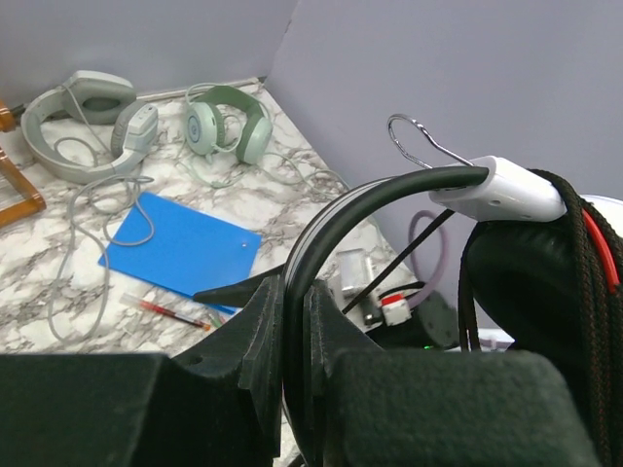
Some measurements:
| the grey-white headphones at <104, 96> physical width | 20.9 centimeters |
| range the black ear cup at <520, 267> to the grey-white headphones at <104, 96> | 73.0 centimeters |
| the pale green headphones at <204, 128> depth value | 71.2 centimeters |
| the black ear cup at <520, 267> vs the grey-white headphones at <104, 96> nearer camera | the black ear cup |
